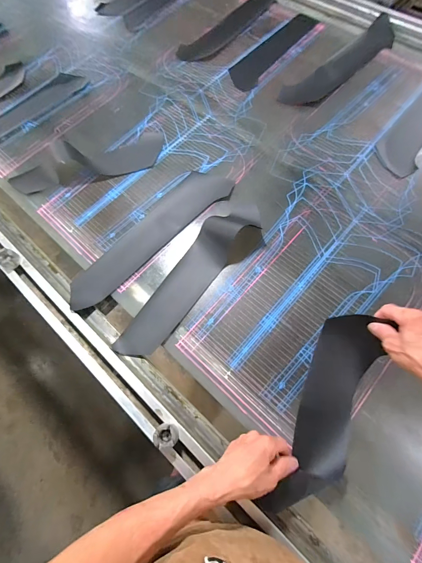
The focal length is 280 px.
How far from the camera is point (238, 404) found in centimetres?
51.6

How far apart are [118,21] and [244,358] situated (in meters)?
1.185

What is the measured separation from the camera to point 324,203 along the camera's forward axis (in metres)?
0.664

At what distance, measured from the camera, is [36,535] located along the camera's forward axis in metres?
1.038

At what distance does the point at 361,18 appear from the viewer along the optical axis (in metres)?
0.903

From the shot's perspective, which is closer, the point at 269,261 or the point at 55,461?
the point at 269,261

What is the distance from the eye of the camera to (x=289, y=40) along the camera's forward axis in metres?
0.881

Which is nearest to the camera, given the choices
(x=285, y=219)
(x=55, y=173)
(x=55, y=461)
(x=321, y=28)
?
(x=285, y=219)

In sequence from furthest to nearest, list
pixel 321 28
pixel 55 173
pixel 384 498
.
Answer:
pixel 321 28
pixel 55 173
pixel 384 498

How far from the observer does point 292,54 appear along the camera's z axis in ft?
2.780

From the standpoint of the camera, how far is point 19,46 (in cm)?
91.0

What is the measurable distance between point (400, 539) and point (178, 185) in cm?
79.3

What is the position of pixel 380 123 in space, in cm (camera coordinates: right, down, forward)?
(45.1, -42.1, 73.6)

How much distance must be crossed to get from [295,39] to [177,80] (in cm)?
40.9

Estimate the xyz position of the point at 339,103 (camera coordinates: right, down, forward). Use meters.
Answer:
(0.362, -0.501, 0.777)

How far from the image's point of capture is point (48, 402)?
1.216 meters

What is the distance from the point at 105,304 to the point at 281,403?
430mm

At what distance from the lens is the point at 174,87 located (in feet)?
2.711

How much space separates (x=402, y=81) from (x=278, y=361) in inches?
34.68

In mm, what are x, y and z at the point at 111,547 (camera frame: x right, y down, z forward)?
(-109, 291, 303)

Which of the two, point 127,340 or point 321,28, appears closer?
point 127,340

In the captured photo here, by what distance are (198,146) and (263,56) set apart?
40.4 cm

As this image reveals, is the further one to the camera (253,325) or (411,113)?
(411,113)
